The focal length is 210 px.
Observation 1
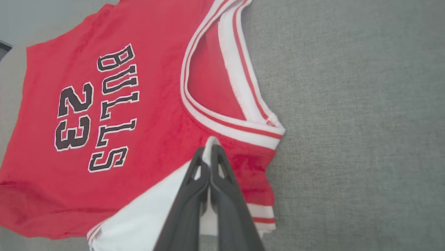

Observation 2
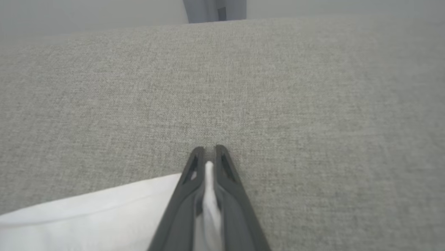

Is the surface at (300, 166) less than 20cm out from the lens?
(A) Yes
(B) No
(A) Yes
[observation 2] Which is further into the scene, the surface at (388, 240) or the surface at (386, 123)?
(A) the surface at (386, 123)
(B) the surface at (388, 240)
(A) the surface at (386, 123)
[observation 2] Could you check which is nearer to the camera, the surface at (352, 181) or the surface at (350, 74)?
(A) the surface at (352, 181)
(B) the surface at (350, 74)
(A) the surface at (352, 181)
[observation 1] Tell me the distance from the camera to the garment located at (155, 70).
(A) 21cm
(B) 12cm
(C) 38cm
(A) 21cm
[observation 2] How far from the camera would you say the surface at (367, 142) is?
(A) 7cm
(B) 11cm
(B) 11cm
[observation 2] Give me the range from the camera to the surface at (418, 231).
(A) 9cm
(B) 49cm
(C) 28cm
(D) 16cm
(A) 9cm
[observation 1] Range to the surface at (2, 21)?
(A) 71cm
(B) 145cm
(A) 71cm
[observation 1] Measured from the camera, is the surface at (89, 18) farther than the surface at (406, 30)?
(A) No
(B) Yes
(B) Yes
